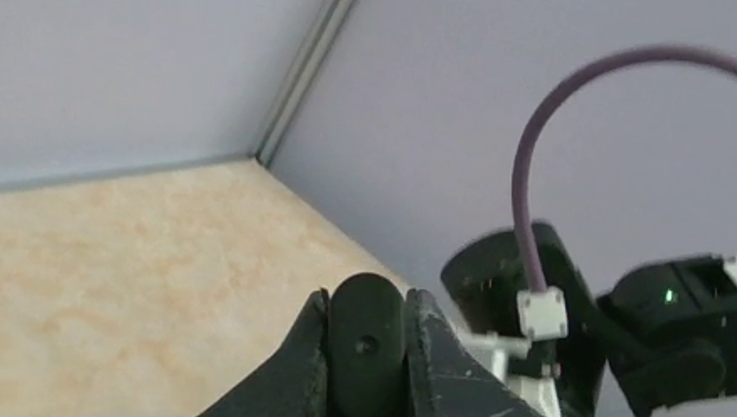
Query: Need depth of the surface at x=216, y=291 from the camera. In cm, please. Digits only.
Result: 69.4
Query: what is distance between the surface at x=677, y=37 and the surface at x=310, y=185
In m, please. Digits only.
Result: 0.507
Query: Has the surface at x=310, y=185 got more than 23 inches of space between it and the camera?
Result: yes
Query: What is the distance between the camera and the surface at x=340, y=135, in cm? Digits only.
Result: 99.5
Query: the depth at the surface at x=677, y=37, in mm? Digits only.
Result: 786
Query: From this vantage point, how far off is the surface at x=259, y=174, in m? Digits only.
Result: 0.957
